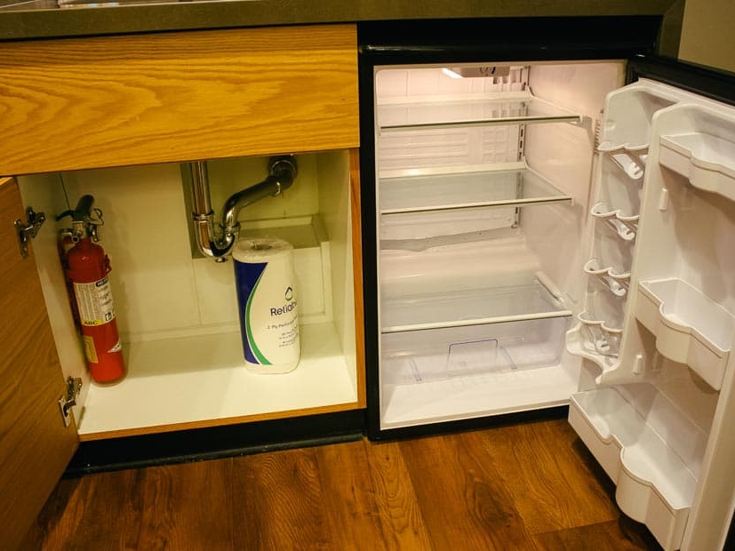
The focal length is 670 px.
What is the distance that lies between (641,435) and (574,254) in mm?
441

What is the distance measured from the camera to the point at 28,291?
116cm

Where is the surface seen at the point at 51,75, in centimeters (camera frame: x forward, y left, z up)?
(107, 50, 31)

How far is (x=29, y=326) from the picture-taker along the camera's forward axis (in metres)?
1.16

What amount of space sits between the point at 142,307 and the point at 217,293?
0.18 m

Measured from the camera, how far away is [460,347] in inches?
68.0

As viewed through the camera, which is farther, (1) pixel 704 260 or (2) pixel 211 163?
(2) pixel 211 163

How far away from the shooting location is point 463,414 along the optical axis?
150 cm

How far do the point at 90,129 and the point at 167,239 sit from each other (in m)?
0.55

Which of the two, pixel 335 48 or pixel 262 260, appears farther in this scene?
pixel 262 260

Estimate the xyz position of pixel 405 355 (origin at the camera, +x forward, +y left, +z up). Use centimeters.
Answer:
(169, -10, -20)

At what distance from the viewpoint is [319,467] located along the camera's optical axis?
1.44 m

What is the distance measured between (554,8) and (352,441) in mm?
970

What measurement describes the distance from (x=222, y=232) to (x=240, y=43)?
1.84 feet

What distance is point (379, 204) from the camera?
1.28m

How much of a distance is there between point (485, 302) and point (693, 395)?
621 mm

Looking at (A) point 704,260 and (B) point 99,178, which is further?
(B) point 99,178

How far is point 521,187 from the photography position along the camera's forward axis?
5.77 ft

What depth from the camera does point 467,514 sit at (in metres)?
1.30

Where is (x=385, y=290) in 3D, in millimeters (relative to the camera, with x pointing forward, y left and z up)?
(1739, -46, -38)

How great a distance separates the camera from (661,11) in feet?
3.92
